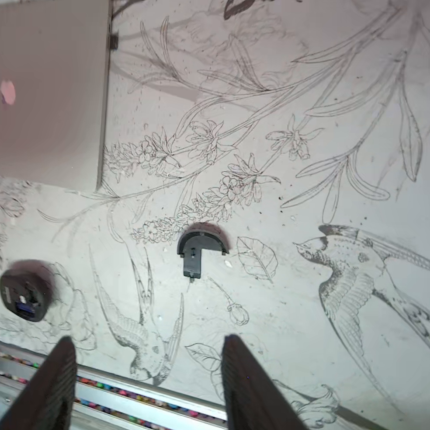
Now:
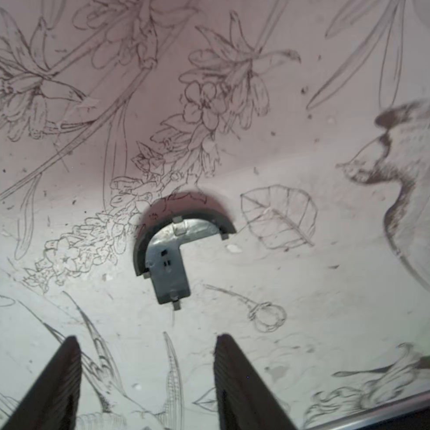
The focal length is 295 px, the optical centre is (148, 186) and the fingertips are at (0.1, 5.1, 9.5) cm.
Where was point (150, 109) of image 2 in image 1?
[206, 181]
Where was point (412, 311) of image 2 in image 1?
[335, 363]
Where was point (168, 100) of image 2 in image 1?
[214, 180]
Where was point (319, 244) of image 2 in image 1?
[276, 284]
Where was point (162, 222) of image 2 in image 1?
[196, 233]
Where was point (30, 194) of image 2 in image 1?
[147, 197]
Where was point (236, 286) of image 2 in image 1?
[224, 285]
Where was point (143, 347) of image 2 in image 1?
[169, 296]
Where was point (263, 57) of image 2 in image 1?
[262, 176]
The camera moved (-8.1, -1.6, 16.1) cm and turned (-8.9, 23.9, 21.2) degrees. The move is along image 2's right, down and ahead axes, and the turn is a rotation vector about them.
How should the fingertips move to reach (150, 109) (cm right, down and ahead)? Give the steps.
Match in image 1: (206, 181)
Lens distortion: small
Corrected for the turn = (206, 181) rotated by (8.9, -23.9, -21.2) degrees = (69, 137)
Shift in x = 69 - 150 = -81 px
Pixels from centre = 69 - 148 = -79 px
Depth = (focal length * move right - pixels from centre * move ahead) / shift = (295 * (-8.1) - (-79) * 16.1) / (-81) = (-2389.5 - (-1271.9)) / (-81) = -1117.6 / (-81) = 13.8 cm
Right of the camera: about 0.1 cm
Down from the camera: about -3.3 cm
Offset = (right, down, depth) - fingertips = (0.1, -3.3, 13.8) - (0.1, 5.1, 9.5) = (0.0, -8.4, 4.3) cm
Between the fingers? no
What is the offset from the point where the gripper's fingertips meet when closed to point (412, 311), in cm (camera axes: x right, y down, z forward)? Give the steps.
Match in image 1: (335, 363)
Lens distortion: small
Corrected for the turn = (335, 363) rotated by (8.9, -23.9, -21.2) degrees = (219, 242)
Shift in x = 219 - 412 = -193 px
Pixels from centre = 219 - 148 = 71 px
Depth = (focal length * move right - pixels from centre * move ahead) / shift = (295 * (-8.1) - 71 * 16.1) / (-193) = (-2389.5 - 1143.1) / (-193) = -3532.6 / (-193) = 18.3 cm
Right of the camera: about 16.4 cm
Down from the camera: about 7.3 cm
Offset = (right, down, depth) - fingertips = (16.4, 7.3, 18.3) - (0.1, 5.1, 9.5) = (16.3, 2.2, 8.8) cm
Between the fingers? no
